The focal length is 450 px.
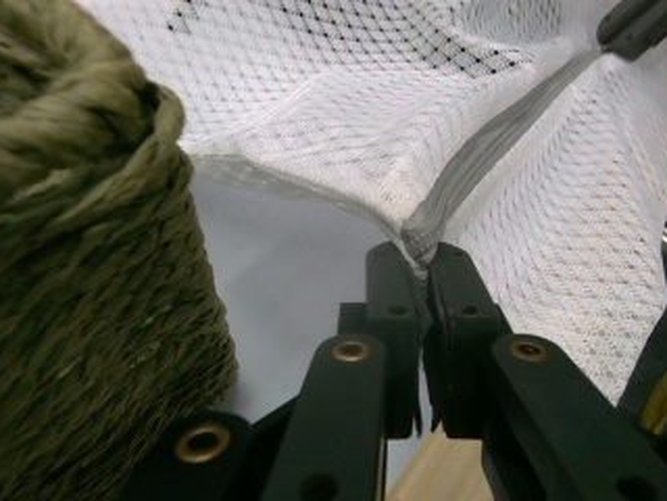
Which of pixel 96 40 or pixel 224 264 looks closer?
pixel 96 40

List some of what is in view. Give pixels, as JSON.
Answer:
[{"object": "zipper", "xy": [492, 147]}]

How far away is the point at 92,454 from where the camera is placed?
0.324 feet

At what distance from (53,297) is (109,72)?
0.095 ft

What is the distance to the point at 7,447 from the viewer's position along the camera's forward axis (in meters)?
0.072

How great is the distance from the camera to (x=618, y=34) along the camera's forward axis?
0.813 feet

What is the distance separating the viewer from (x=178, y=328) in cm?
9.1

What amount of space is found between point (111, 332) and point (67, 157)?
40mm

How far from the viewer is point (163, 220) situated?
0.064 meters

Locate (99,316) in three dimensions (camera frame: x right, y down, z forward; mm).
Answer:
(-34, 10, 69)

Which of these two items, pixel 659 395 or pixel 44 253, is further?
pixel 659 395

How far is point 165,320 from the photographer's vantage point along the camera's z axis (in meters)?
0.085

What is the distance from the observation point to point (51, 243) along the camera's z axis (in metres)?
0.052

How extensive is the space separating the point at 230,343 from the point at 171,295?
0.146ft

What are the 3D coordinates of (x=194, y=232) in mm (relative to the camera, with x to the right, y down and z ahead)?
(-21, -3, 72)

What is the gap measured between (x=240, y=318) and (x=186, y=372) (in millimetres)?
57

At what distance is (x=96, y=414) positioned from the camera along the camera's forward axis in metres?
0.090

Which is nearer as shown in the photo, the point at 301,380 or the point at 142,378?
the point at 142,378
